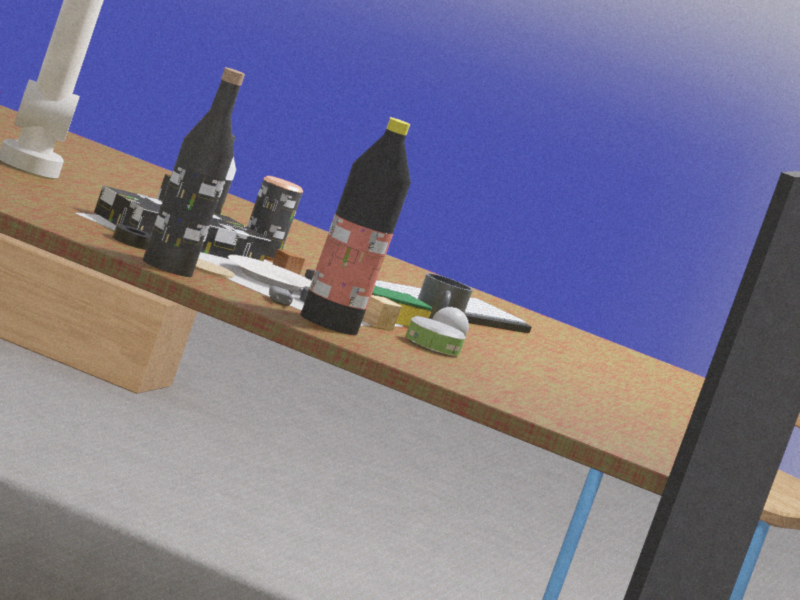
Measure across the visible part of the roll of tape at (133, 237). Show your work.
Real size ~ 5.2 cm
Edge pixels: (114, 230), (147, 242)
Size in the image = sqrt((147 - 114)**2 + (242 - 230)**2) = 35 px
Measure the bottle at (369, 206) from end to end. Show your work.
Real size ~ 31.5 cm
Edge pixels: (327, 328), (400, 120)
Size in the image = sqrt((400 - 327)**2 + (328 - 120)**2) = 220 px
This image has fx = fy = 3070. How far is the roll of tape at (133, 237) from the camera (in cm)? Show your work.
Distance = focal length * real size / size in the image = 3070 * 5.2 / 35 = 456.1 cm
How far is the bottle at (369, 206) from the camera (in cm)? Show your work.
Distance = focal length * real size / size in the image = 3070 * 31.5 / 220 = 439.6 cm
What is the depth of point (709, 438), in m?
4.247
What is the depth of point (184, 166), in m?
4.372
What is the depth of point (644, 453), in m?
4.279
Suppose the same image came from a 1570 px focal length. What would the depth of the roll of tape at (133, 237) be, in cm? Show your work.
Distance = focal length * real size / size in the image = 1570 * 5.2 / 35 = 233.3 cm
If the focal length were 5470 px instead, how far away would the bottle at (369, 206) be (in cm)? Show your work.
Distance = focal length * real size / size in the image = 5470 * 31.5 / 220 = 783.2 cm
